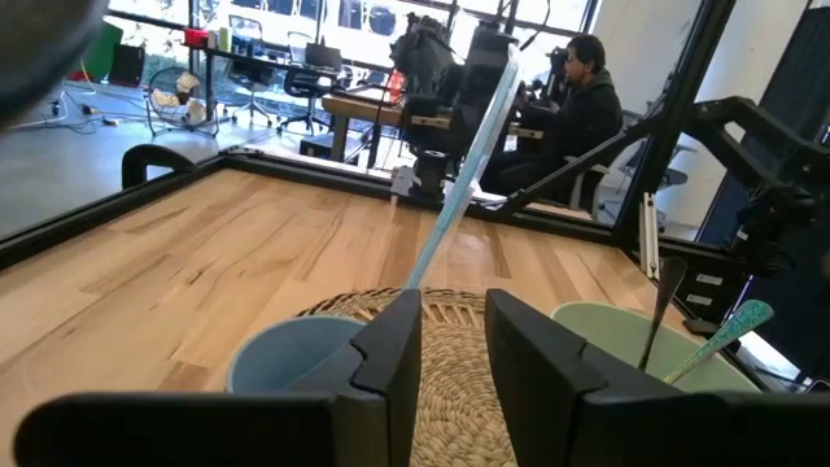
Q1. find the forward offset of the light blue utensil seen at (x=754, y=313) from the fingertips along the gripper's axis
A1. 0.200 m

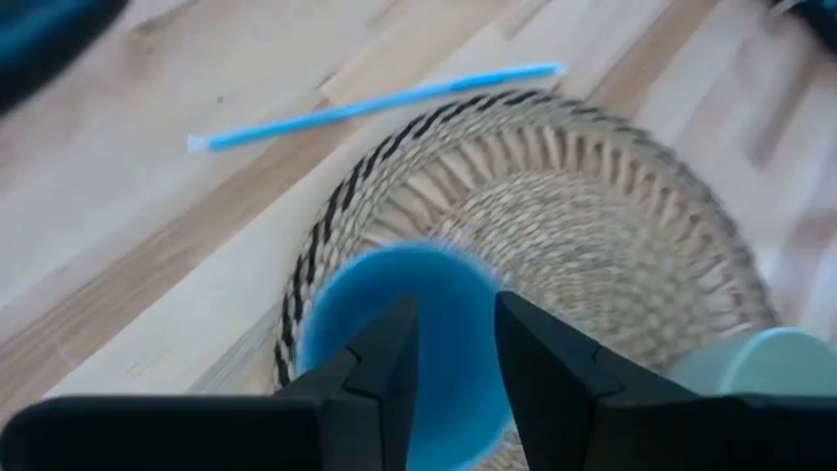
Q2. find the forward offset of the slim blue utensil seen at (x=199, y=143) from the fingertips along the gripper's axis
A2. 0.152 m

